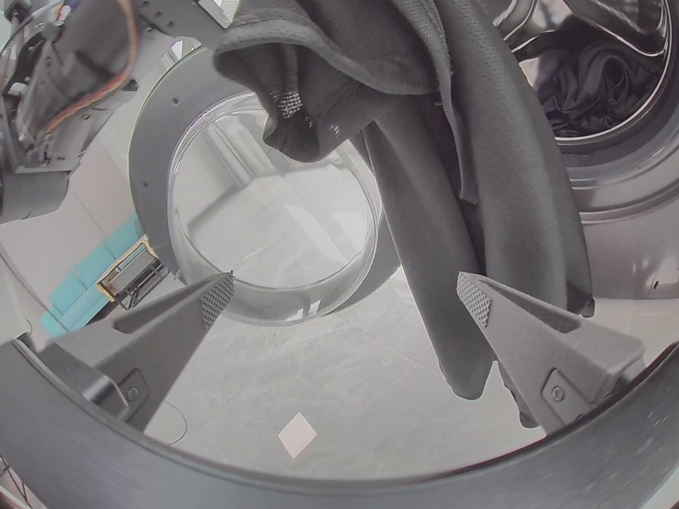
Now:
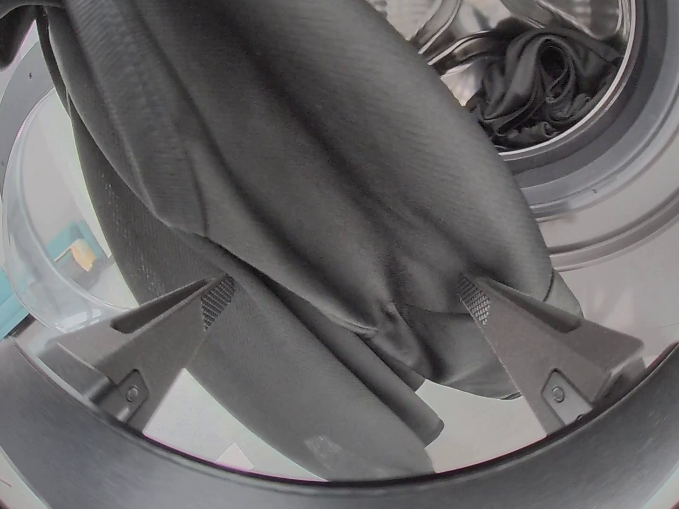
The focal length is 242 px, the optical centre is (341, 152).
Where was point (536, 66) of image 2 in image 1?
[602, 75]
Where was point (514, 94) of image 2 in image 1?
[586, 93]
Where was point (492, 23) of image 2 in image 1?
[556, 19]
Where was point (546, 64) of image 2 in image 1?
[609, 74]
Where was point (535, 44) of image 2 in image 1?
[602, 59]
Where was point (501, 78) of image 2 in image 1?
[574, 78]
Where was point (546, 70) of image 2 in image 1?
[609, 78]
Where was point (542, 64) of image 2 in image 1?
[607, 74]
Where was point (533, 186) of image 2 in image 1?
[597, 164]
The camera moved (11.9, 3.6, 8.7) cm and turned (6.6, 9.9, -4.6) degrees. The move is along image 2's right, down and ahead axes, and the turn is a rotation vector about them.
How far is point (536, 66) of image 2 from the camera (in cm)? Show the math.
Same point in image 1: (602, 75)
Lens distortion: too large to triangulate
Depth ≈ 18.8 cm
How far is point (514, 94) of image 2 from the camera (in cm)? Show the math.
Same point in image 1: (586, 93)
Lens distortion: too large to triangulate
Depth ≈ 21.5 cm
